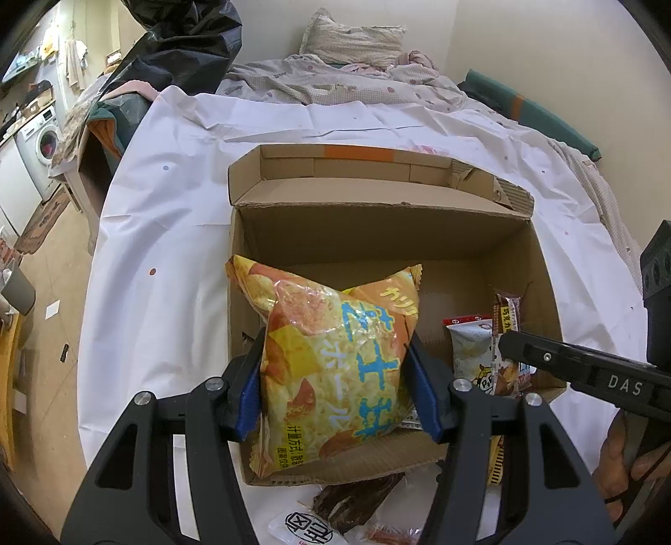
As for the white sheet near (167, 201) and the surface at (128, 245), the farther away is the white sheet near (167, 201).
The nearer to the camera, of the cardboard box near (378, 217) and the orange chip bag near (335, 360), is the orange chip bag.
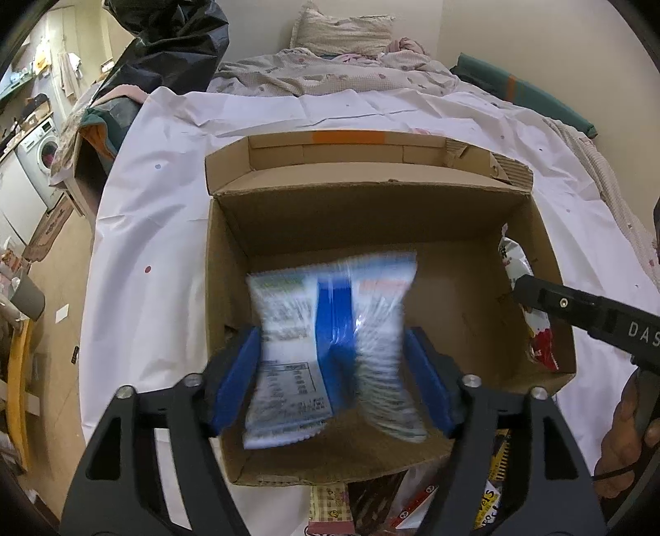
As for the surface at (335, 54) and the surface at (362, 186), the farther away is the surface at (335, 54).
The nearer to the camera, of the surface at (470, 75) and the open cardboard box near (288, 230), is the open cardboard box near (288, 230).
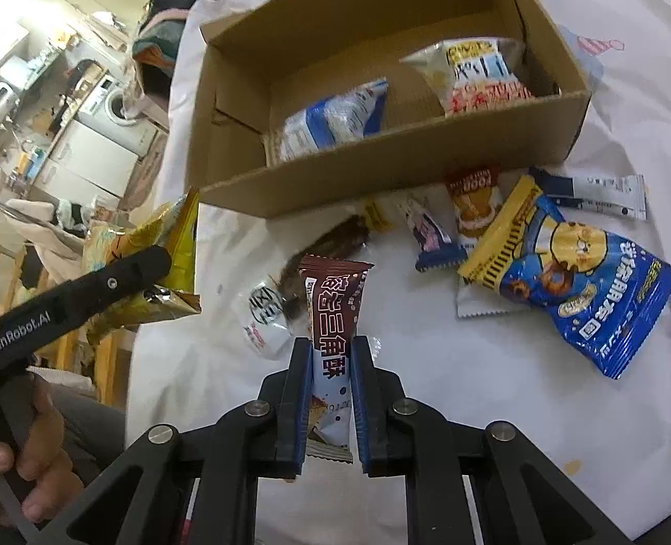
As for the chip bag near (180, 261) and the box near (385, 165), the farther away is the box.
The nearer to the camera, of the blue cookie bag near (582, 284) and the surface at (229, 163), is the blue cookie bag near (582, 284).
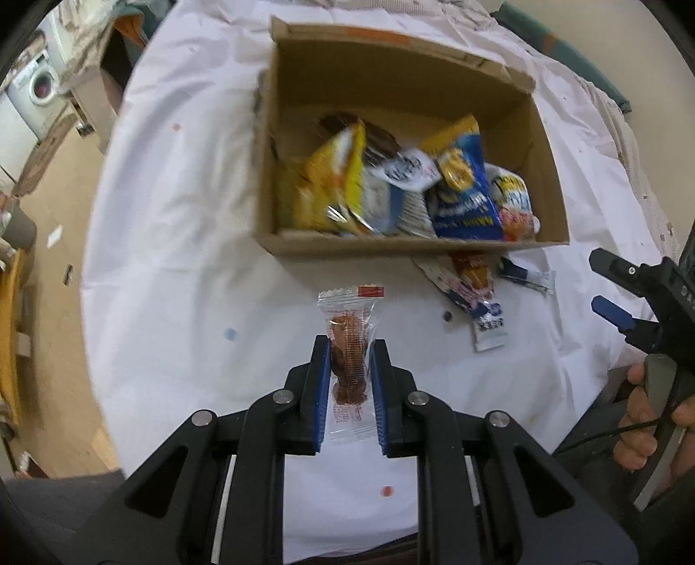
As for the surface at (202, 188) and the surface at (354, 332), the farther away is the surface at (202, 188).
The nearer to the camera, of the surface at (430, 178) and the surface at (446, 275), is the surface at (430, 178).
